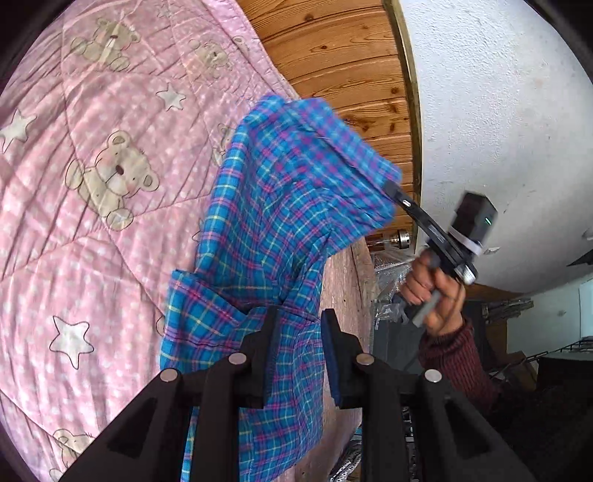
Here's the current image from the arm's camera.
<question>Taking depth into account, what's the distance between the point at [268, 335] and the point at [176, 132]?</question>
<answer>approx. 12.3 centimetres</answer>
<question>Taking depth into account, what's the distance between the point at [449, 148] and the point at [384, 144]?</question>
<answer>approx. 16.6 centimetres</answer>
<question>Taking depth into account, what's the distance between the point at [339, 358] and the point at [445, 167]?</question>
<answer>approx. 57.8 centimetres</answer>
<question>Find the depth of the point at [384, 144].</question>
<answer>approx. 42.0 centimetres</answer>
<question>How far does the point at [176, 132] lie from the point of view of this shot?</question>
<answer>approx. 10.7 centimetres</answer>
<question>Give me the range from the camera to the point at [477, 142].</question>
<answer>approx. 34.9 centimetres</answer>
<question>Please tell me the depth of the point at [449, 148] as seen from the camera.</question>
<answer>approx. 39.6 centimetres</answer>
